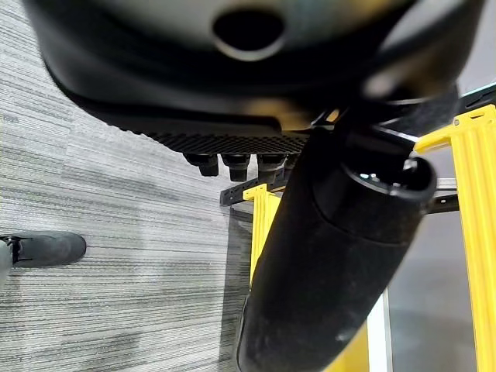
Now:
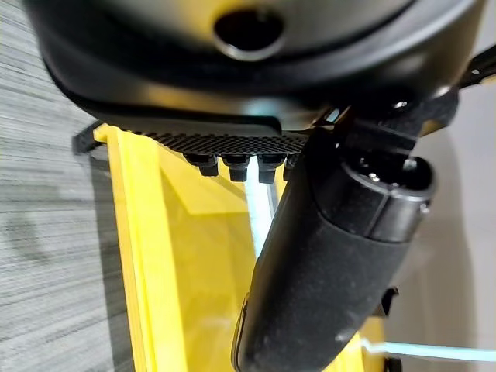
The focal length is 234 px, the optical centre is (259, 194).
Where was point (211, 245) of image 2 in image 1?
hidden
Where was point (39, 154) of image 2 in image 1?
[199, 204]
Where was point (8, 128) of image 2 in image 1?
[185, 182]
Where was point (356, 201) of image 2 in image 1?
on the gripper
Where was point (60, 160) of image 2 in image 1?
[210, 209]
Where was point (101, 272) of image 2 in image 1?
[220, 313]
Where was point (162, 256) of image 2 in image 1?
hidden
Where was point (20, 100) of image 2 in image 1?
hidden
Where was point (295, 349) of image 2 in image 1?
moved
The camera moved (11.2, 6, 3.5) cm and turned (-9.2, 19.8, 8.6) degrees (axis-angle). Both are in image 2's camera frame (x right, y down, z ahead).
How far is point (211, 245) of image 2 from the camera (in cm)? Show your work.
In image 1: hidden, so can't triangulate
Depth: about 63.8 cm
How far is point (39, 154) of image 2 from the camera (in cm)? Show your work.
In image 1: (199, 204)
Lens distortion: small
Without the rotation = (199, 204) rotated by (9.2, -19.8, -8.6) degrees = (100, 182)
Shift in x = 100 - 39 = 61 px
Pixels from centre = 100 - 259 = -159 px
Depth = (focal length * move right - pixels from centre * move ahead) / shift = (234 * 11.2 - (-159) * 3.5) / 61 = (2620.8 - (-556.5)) / 61 = 3177.3 / 61 = 52.1 cm
